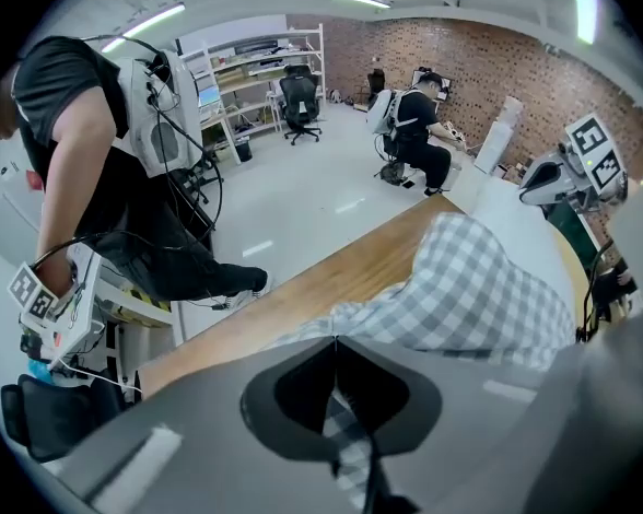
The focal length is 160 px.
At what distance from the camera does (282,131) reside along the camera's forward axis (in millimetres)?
2533

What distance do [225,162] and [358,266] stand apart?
281.7 centimetres

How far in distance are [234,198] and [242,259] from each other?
84.1cm

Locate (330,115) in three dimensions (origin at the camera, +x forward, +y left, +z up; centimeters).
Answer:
(314.6, -16.2, 329.5)

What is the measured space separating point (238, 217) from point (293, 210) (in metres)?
0.539

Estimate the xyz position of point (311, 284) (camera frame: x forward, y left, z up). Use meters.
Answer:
(0.327, 0.021, -0.055)

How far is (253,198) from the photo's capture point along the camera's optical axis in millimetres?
1625

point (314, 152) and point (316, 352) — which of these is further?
point (314, 152)

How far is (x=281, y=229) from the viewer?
137.8 cm

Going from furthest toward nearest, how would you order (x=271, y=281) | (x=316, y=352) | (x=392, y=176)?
(x=392, y=176) → (x=271, y=281) → (x=316, y=352)

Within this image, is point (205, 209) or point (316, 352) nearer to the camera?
point (316, 352)

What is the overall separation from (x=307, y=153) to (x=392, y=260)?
89.26 inches

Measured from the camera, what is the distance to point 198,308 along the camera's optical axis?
1053 mm

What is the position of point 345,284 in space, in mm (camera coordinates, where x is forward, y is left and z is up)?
(322, -46, -55)

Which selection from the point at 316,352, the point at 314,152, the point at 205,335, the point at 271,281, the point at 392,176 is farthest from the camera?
the point at 314,152

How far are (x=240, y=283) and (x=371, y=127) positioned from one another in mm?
1602

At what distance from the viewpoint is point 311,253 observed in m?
1.233

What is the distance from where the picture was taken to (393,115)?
1.011 metres

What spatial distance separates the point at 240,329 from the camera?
0.284 meters

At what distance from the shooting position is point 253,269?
92.8 cm

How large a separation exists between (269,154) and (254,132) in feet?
4.476

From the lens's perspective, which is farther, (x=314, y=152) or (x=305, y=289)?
(x=314, y=152)

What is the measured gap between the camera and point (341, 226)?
1348 mm
